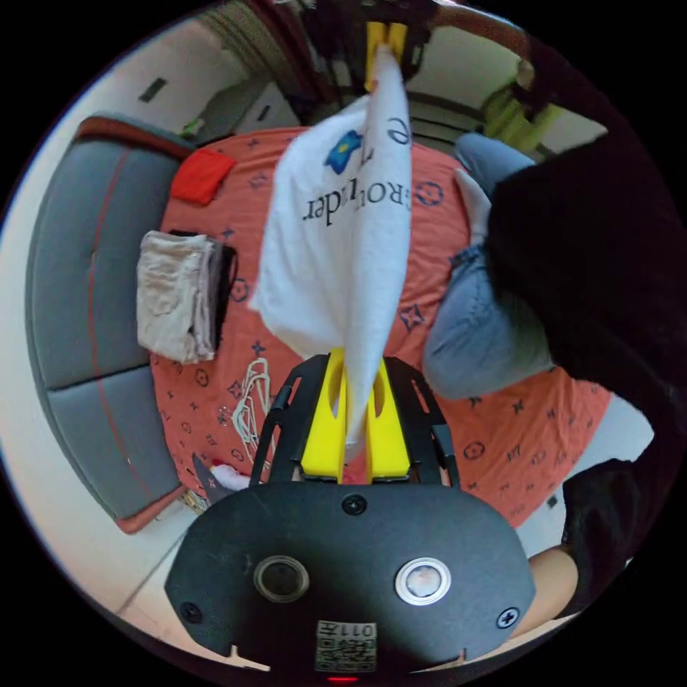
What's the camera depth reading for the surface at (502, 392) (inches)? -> Approx. 17.5 in
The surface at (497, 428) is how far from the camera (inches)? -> Approx. 18.3 in
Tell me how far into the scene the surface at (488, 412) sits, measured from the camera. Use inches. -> Approx. 18.2 in
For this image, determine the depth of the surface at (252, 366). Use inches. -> Approx. 22.0 in
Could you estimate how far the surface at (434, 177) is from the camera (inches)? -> Approx. 13.7 in
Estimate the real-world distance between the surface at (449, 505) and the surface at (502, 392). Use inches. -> Approx. 22.1 in
